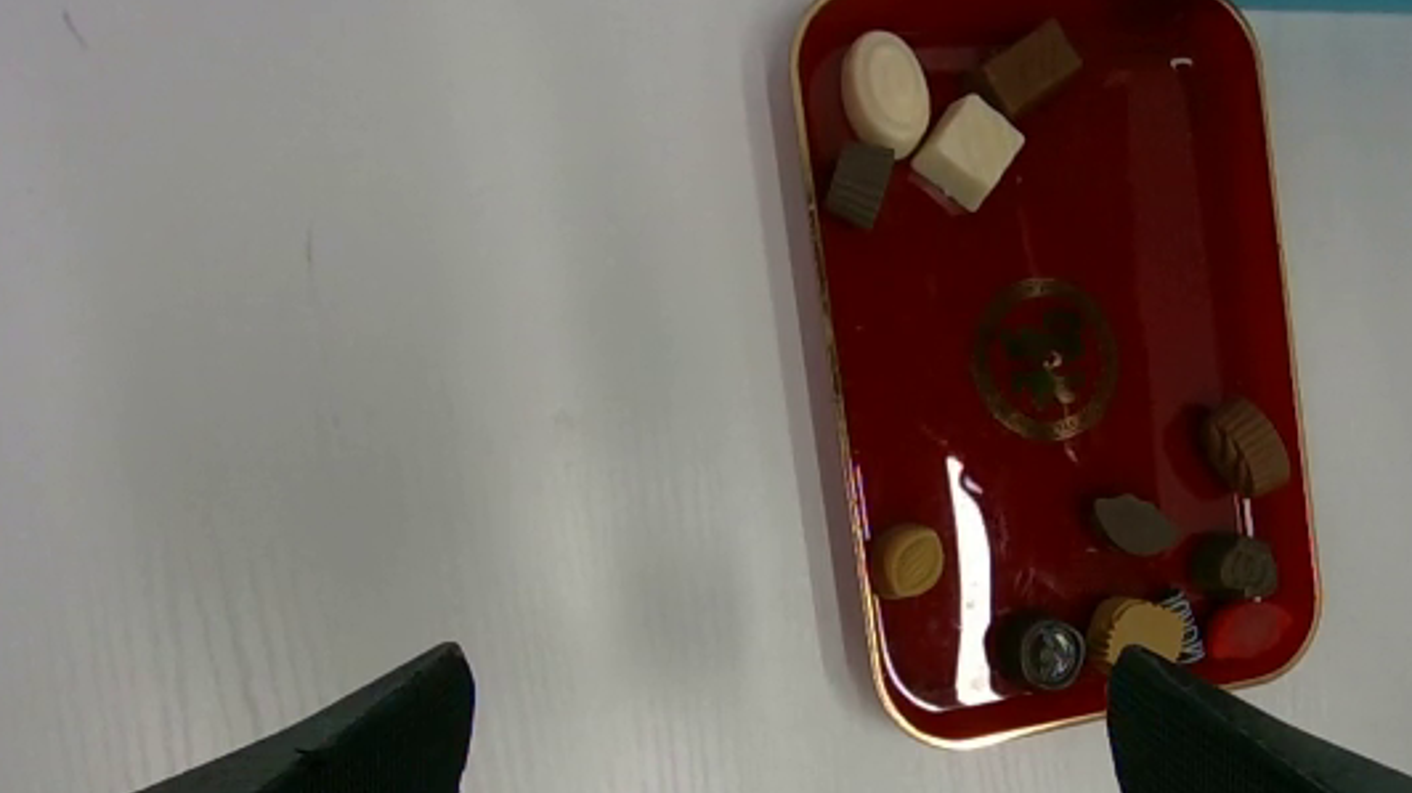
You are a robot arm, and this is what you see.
Is the arm more likely to bump nearby things while moving the cream square than while moving the glossy red tray near 1124,234?
No

If the cream square were slid straight up to the top edge of the photo, would it still be in the right half?
Yes

If the camera can't move and both are equally far away, which of the glossy red tray near 1124,234 or the cream square would need a more telephoto setting to fill the picture?
The cream square

